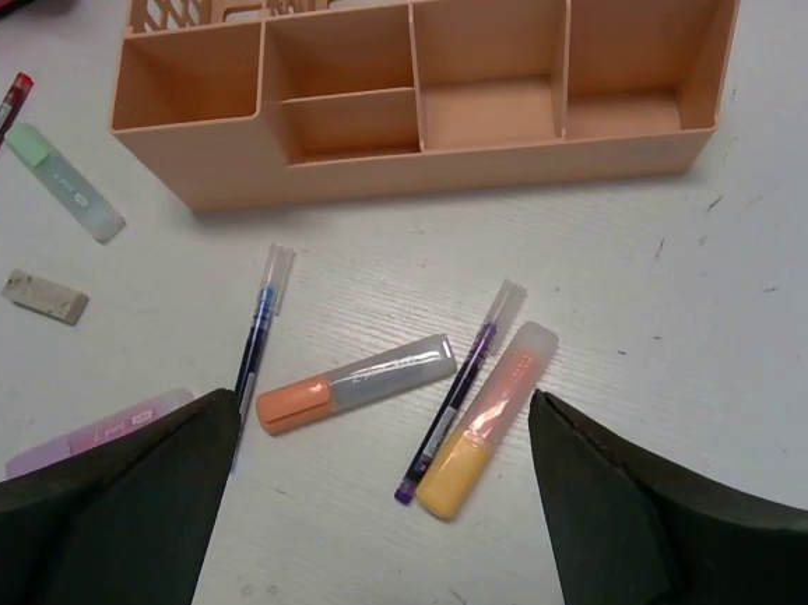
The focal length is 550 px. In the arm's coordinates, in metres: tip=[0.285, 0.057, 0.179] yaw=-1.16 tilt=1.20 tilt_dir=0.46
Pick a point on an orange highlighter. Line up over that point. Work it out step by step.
Orange highlighter: pixel (456, 468)
Going straight down, the gripper lands at: (429, 460)
Offset right in the image ≈ 0.015 m
Offset up in the image ≈ -0.004 m
Image right, in the arm's axes = (cos(yaw), sin(yaw)) = (cos(-1.16), sin(-1.16)) = (0.399, -0.917)
Image up, in the arm's axes = (-sin(yaw), cos(yaw)) = (0.917, 0.399)
Move = offset right × image right + offset up × image up = 0.015 × (0.399, -0.917) + (-0.004) × (0.917, 0.399) = (0.002, -0.015) m
Goal = tip + move = (0.285, 0.057) + (0.002, -0.015) = (0.287, 0.042) m
Length of the move = √(0.002² + (-0.015)²) = 0.015 m
Lined up before moving (within 0.02 m)? 0.015 < 0.02, so yes
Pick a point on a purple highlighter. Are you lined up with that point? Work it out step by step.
Purple highlighter: pixel (123, 419)
Going straight down, the gripper lands at: (429, 460)
Offset right in the image ≈ -0.183 m
Offset up in the image ≈ 0.023 m
Image right, in the arm's axes = (cos(yaw), sin(yaw)) = (cos(-1.16), sin(-1.16)) = (0.399, -0.917)
Image up, in the arm's axes = (-sin(yaw), cos(yaw)) = (0.917, 0.399)
Move = offset right × image right + offset up × image up = -0.183 × (0.399, -0.917) + 0.023 × (0.917, 0.399) = (-0.052, 0.177) m
Goal = tip + move = (0.285, 0.057) + (-0.052, 0.177) = (0.233, 0.234) m
Length of the move = √((-0.052)² + 0.177²) = 0.184 m
Lined up (within 0.02 m)? 0.184 ≥ 0.02, so no
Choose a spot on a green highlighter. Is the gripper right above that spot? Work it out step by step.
Green highlighter: pixel (28, 143)
Going straight down, the gripper lands at: (429, 460)
Offset right in the image ≈ -0.285 m
Offset up in the image ≈ 0.220 m
Image right, in the arm's axes = (cos(yaw), sin(yaw)) = (cos(-1.16), sin(-1.16)) = (0.399, -0.917)
Image up, in the arm's axes = (-sin(yaw), cos(yaw)) = (0.917, 0.399)
Move = offset right × image right + offset up × image up = -0.285 × (0.399, -0.917) + 0.220 × (0.917, 0.399) = (0.088, 0.349) m
Goal = tip + move = (0.285, 0.057) + (0.088, 0.349) = (0.373, 0.406) m
Length of the move = √(0.088² + 0.349²) = 0.360 m
Lined up (within 0.02 m)? 0.360 ≥ 0.02, so no
